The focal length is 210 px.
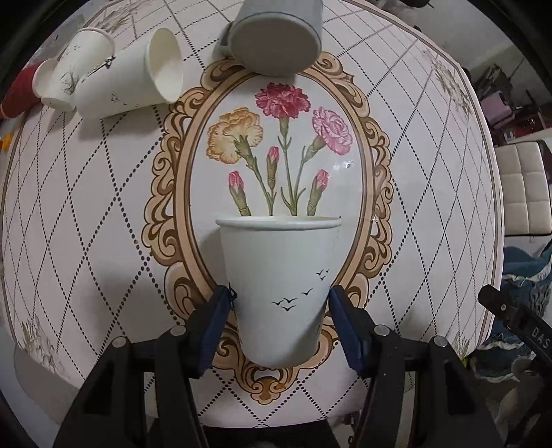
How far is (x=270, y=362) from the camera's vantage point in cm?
11.0

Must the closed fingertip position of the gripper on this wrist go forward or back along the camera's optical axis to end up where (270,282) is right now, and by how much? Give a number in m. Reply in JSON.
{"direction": "back", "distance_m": 0.035}

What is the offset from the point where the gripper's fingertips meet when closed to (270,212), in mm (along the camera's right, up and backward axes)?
(-5, 51, -32)

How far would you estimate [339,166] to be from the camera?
6.83 inches

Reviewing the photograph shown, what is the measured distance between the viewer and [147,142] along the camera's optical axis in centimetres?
14.4

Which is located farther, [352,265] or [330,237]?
[352,265]

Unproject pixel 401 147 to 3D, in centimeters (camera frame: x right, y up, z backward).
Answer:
(13.5, 9.4, -18.9)

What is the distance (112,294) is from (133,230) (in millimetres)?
61

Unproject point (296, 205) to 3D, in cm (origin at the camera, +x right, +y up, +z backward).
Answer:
(1.5, 2.2, -16.5)

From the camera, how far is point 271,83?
0.537 ft

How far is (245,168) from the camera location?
0.522ft

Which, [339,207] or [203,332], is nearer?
[203,332]

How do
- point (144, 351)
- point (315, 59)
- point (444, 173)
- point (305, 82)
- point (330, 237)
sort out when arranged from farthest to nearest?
point (444, 173), point (305, 82), point (315, 59), point (330, 237), point (144, 351)

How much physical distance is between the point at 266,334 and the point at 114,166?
0.591 ft

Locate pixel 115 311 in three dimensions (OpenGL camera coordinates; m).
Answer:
(-0.141, -0.068, -0.136)

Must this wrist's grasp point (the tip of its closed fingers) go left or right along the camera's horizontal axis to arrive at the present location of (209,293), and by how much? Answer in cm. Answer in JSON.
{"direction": "left", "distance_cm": 5.2}

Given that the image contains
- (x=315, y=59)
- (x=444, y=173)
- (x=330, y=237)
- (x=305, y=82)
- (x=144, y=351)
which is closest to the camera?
(x=144, y=351)

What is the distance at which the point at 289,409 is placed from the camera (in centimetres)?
16.0

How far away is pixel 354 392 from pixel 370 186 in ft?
0.715

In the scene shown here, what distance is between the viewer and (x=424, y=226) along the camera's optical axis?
0.629 feet

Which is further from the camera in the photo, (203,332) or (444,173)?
(444,173)

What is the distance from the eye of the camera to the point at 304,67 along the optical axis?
0.144 m

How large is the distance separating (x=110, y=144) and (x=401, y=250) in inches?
11.69

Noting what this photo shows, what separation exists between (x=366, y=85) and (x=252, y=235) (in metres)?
0.225

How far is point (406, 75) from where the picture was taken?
201mm

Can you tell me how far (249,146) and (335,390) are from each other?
24.7cm

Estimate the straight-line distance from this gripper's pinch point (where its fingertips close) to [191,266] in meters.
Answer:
0.068
